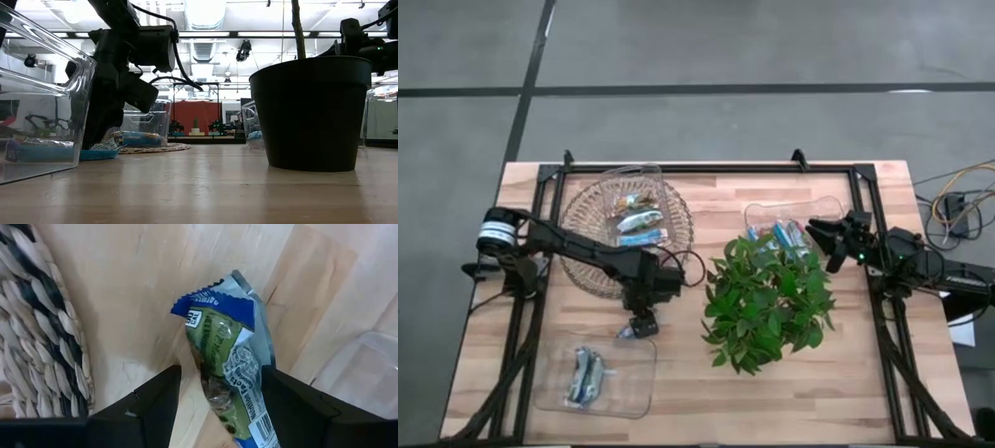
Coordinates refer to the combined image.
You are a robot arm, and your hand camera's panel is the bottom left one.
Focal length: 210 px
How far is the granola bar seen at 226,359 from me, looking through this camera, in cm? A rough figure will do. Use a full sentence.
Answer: Along the camera's viewing axis, the granola bar seen at 226,359 is 8 cm out.
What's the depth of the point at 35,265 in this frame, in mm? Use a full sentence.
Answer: The camera sees the point at 35,265 at a depth of 69 mm.
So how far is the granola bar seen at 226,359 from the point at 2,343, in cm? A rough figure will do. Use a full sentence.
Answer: The actual distance between the granola bar seen at 226,359 and the point at 2,343 is close to 8 cm.
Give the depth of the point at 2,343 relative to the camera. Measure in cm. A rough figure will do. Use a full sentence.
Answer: Relative to the camera, the point at 2,343 sits at a depth of 8 cm.
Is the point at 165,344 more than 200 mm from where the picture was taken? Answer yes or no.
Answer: no
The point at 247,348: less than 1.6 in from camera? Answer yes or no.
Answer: no
